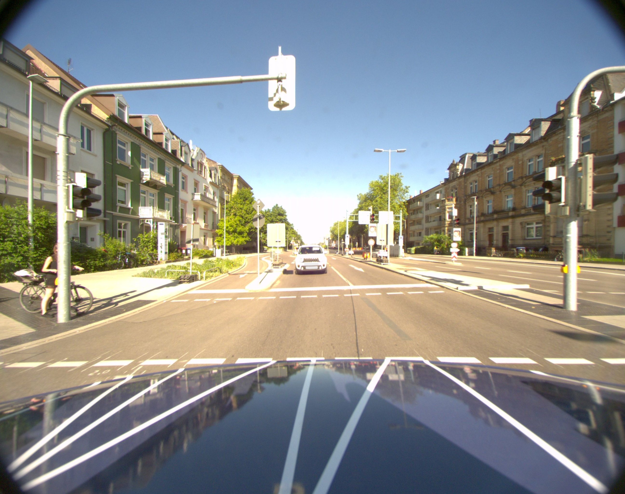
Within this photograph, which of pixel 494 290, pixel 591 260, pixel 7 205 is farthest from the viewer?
pixel 591 260

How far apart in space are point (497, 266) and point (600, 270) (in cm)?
550

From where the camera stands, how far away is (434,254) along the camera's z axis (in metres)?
41.4

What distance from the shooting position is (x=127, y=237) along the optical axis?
20447mm

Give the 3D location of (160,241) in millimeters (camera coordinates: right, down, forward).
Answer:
(-12965, -713, 18622)

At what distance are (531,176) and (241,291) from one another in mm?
36746

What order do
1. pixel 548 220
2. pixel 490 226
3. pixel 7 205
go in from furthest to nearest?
pixel 490 226 > pixel 7 205 > pixel 548 220

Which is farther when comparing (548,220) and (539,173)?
(539,173)

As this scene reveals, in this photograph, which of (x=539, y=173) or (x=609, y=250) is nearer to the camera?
(x=609, y=250)

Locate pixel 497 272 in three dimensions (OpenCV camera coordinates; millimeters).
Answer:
(12133, 1511, 14526)

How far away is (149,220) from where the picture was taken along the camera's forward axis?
21629 mm

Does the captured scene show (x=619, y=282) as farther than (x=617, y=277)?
No

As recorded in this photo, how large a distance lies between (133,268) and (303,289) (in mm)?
13204

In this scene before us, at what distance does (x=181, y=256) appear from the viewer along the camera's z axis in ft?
70.8

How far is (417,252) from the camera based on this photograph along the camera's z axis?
49270 millimetres

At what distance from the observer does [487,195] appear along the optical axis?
33602mm

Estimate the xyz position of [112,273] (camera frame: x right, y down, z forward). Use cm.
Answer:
(-1167, 140, 1274)

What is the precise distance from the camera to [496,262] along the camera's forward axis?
77.2 ft

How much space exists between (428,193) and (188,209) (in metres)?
48.8

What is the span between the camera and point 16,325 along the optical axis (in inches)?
197

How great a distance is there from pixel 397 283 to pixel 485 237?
3401 centimetres

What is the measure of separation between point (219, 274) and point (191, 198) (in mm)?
23918

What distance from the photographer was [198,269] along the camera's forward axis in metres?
12.2
